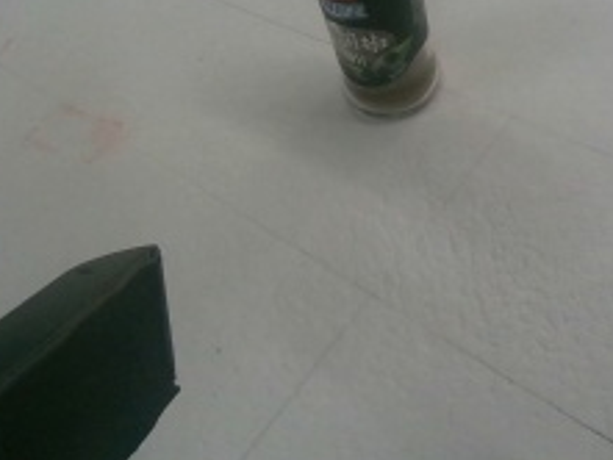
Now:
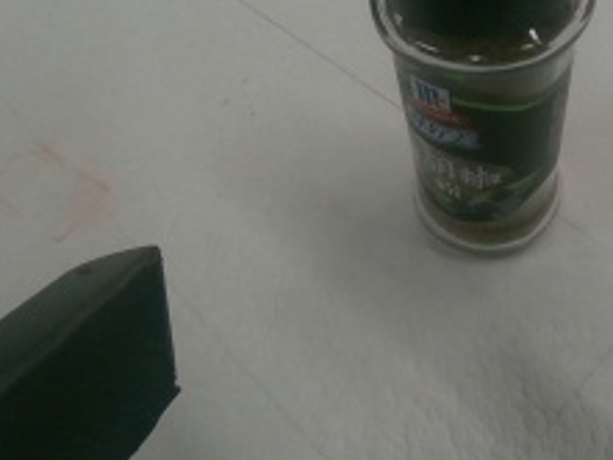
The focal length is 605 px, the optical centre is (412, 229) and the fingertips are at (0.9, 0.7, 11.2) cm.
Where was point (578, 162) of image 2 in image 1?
[452, 55]
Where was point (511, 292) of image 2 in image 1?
[414, 137]
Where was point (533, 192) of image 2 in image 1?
[414, 56]
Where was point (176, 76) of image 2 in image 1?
[161, 48]
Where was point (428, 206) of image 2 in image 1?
[350, 87]
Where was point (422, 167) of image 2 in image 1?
[340, 52]
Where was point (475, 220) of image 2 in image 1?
[380, 84]
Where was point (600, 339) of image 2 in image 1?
[474, 152]
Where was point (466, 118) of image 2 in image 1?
out of view
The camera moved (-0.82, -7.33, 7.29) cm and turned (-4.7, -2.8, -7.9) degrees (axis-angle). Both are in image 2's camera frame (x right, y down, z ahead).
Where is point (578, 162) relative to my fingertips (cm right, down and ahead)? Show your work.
Same point in image 1: (452, 55)
Lens distortion: small
Without the rotation = (452, 55) rotated by (4.7, 2.8, 7.9) degrees = (511, 8)
Disparity in y = 8 - 162 = -154 px
Pixels from centre = 8 - 229 = -221 px
Depth = (focal length * move down - pixels from centre * move ahead) / disparity = (605 * (-7.33) - (-221) * 7.29) / (-154) = (-4434.65 - (-1611.09)) / (-154) = -2823.56 / (-154) = 18.3 cm
Right of the camera = (x - centre x) * depth / focal length = (578 - 412) * 18.3 / 605 = 5.0 cm
Down from the camera = (y - centre y) * depth / focal length = (162 - 229) * 18.3 / 605 = -2.0 cm
From the fingertips = (right, down, depth) - fingertips = (5.0, -2.0, 18.3) - (0.9, 0.7, 11.2) = (4.1, -2.7, 7.1) cm
Between the fingers? no
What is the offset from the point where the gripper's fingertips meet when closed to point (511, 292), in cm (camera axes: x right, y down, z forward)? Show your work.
Same point in image 1: (414, 137)
Lens distortion: small
Without the rotation = (414, 137) rotated by (4.7, 2.8, 7.9) degrees = (460, 89)
Disparity in y = 89 - 292 = -203 px
Pixels from centre = 89 - 229 = -140 px
Depth = (focal length * move down - pixels from centre * move ahead) / disparity = (605 * (-7.33) - (-140) * 7.29) / (-203) = (-4434.65 - (-1020.6)) / (-203) = -3414.05 / (-203) = 16.8 cm
Right of the camera = (x - centre x) * depth / focal length = (511 - 412) * 16.8 / 605 = 2.7 cm
Down from the camera = (y - centre y) * depth / focal length = (292 - 229) * 16.8 / 605 = 1.7 cm
From the fingertips = (right, down, depth) - fingertips = (2.7, 1.7, 16.8) - (0.9, 0.7, 11.2) = (1.8, 1.0, 5.6) cm
Between the fingers? no
